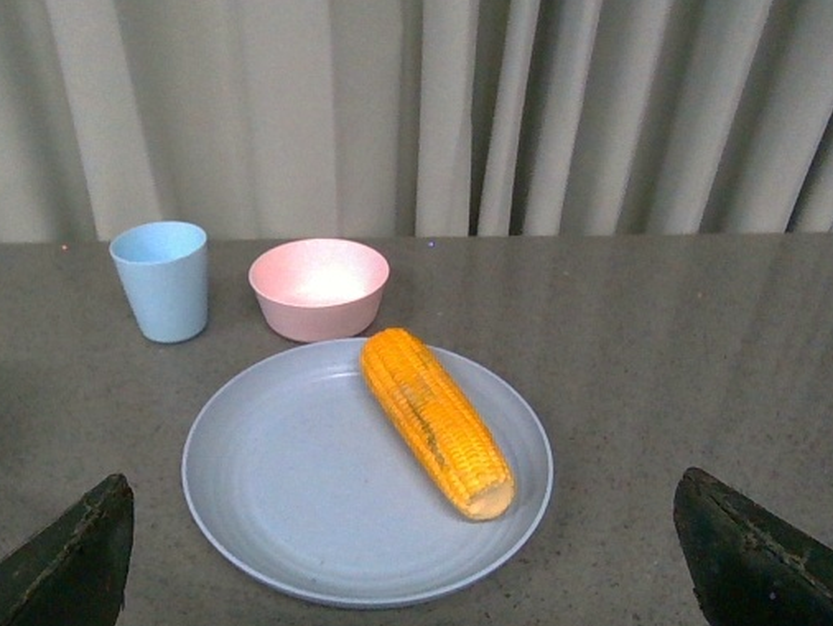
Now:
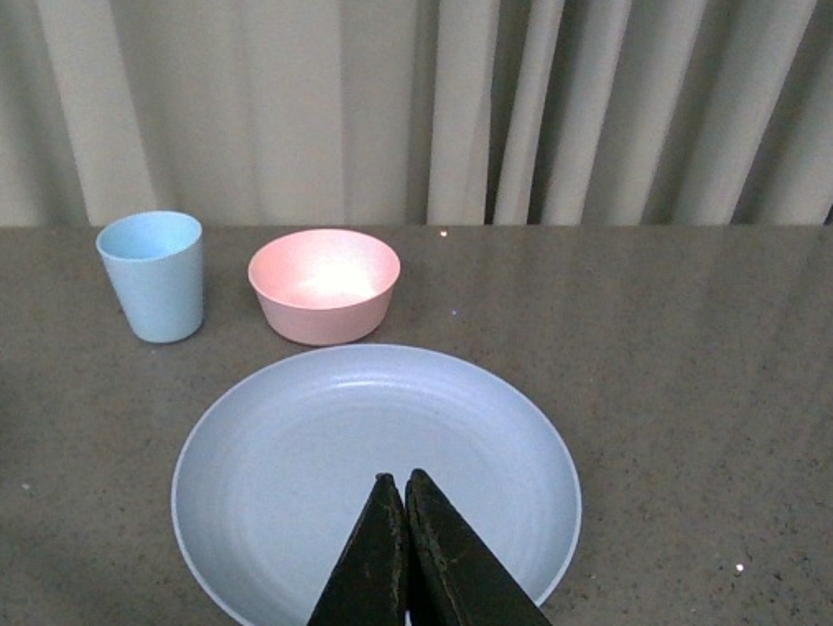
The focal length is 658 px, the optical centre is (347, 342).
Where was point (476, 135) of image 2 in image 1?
[459, 152]
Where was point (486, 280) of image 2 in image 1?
[470, 285]
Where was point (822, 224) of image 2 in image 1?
[783, 232]
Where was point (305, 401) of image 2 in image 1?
[302, 389]
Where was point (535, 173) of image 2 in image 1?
[515, 187]
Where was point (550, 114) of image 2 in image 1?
[527, 132]
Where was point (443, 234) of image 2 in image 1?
[430, 245]
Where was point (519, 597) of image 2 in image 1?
on the gripper
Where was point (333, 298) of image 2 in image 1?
[327, 299]
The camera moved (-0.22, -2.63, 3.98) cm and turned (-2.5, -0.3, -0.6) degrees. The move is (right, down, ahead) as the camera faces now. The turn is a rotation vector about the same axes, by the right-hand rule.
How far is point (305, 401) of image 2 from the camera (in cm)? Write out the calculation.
Match in image 1: (302, 389)
Lens distortion: small
With the camera's turn undone = (302, 389) rotated by (2.5, 0.3, 0.6) degrees = (305, 360)
Shift in y = 360 - 401 = -41 px
Pixels from centre = 360 - 342 = 18 px
Depth = (focal length * move down - pixels from centre * move ahead) / shift = (658 * (-2.63) - 18 * 3.98) / (-41) = (-1730.54 - 71.64) / (-41) = -1802.18 / (-41) = 44.0 cm
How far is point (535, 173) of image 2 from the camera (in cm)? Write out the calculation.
Match in image 1: (515, 187)
Lens distortion: small
With the camera's turn undone = (515, 187) rotated by (2.5, 0.3, 0.6) degrees = (522, 158)
Shift in y = 158 - 173 = -15 px
Pixels from centre = 158 - 342 = -184 px
Depth = (focal length * move down - pixels from centre * move ahead) / shift = (658 * (-2.63) - (-184) * 3.98) / (-15) = (-1730.54 - (-732.32)) / (-15) = -998.22 / (-15) = 66.5 cm
